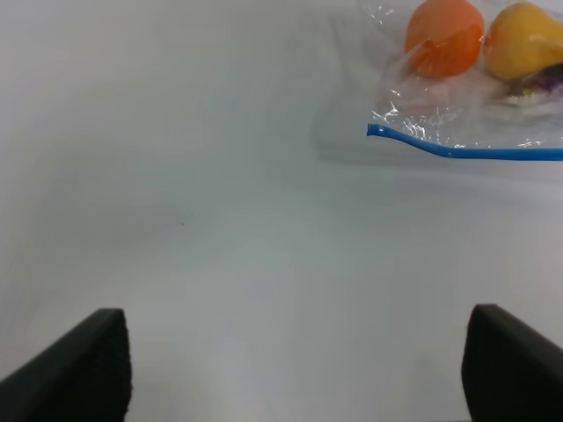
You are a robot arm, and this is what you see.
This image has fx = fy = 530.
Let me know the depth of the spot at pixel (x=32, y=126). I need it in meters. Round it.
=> 0.44 m.
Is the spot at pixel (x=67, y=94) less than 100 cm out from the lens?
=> Yep.
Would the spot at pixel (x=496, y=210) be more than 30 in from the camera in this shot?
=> Nope.
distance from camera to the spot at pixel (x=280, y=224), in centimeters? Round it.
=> 40 cm.
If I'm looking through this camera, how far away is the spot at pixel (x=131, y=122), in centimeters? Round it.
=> 45 cm.
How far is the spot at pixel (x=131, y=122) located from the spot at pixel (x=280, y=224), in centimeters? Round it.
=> 16 cm.
